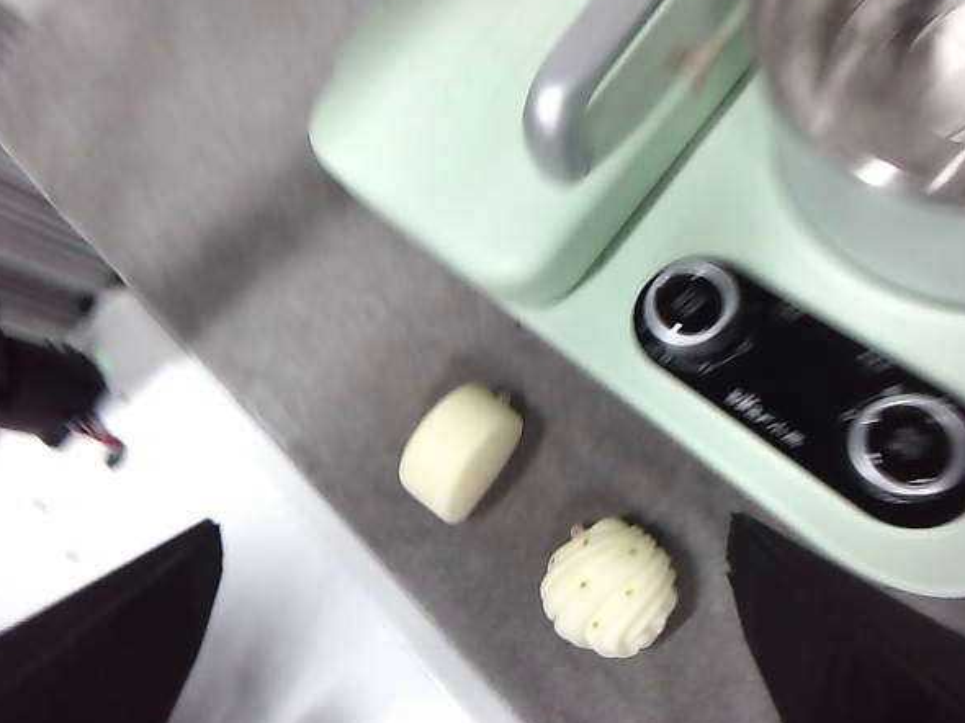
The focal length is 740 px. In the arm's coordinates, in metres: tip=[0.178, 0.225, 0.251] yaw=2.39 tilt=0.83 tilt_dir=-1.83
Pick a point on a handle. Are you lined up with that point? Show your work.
Handle: pixel (619, 10)
Going straight down, the gripper lands at: (716, 595)
Error right in the picture: about 0.006 m (measured in the arm's xy plane; from this camera angle, the point appears left of the landing spot)
Error up in the picture: about 0.194 m
Picture right, in the arm's axes = (cos(yaw), sin(yaw)) = (cos(2.39), sin(2.39)) = (-0.731, 0.683)
Picture up, in the arm's axes = (-sin(yaw), cos(yaw)) = (-0.683, -0.731)
Move = error right * picture right + error up * picture up = 0.006 * (-0.731, 0.683) + 0.194 * (-0.683, -0.731) = (-0.137, -0.138) m
Target = tip + move = (0.178, 0.225) + (-0.137, -0.138) = (0.041, 0.087) m
Distance to move = sqrt((-0.137)^2 + (-0.138)^2) = 0.194 m
Lined up (within 0.02 m)? 0.194 >= 0.02, so no
